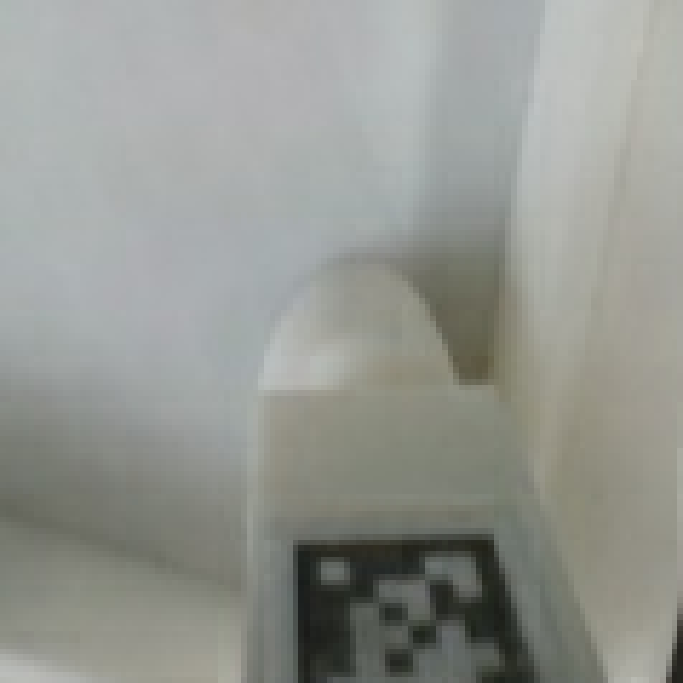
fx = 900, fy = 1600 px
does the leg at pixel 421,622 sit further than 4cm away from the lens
Yep.
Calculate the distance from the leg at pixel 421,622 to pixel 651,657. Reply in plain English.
Measured point to point, the leg at pixel 421,622 and pixel 651,657 are 6.1cm apart.
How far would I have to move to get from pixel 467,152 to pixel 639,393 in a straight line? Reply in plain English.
Pixel 639,393 lies at a distance from pixel 467,152 of about 3.6cm.
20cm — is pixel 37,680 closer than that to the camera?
Yep.
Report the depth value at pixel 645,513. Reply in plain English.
From where the picture was taken, pixel 645,513 is about 12.3cm away.
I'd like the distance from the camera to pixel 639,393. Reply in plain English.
Pixel 639,393 sits 12.1cm from the camera.
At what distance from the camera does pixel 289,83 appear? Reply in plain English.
Relative to the camera, pixel 289,83 sits at a depth of 13.9cm.
